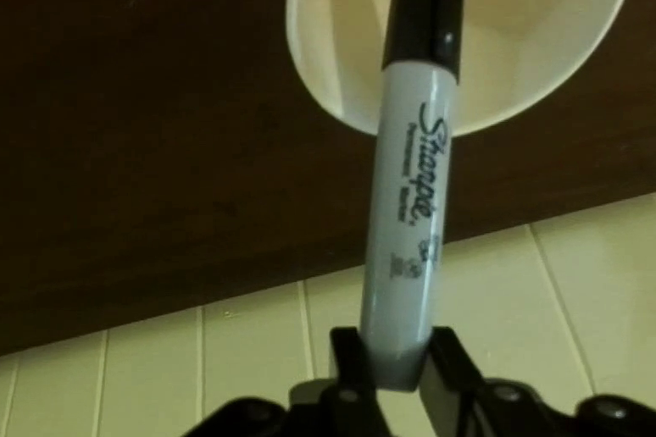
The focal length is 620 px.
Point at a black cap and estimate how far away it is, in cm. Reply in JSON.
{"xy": [410, 41], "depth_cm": 15.2}
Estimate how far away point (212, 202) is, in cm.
37.6
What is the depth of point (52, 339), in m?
0.486
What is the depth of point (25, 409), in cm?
48.4
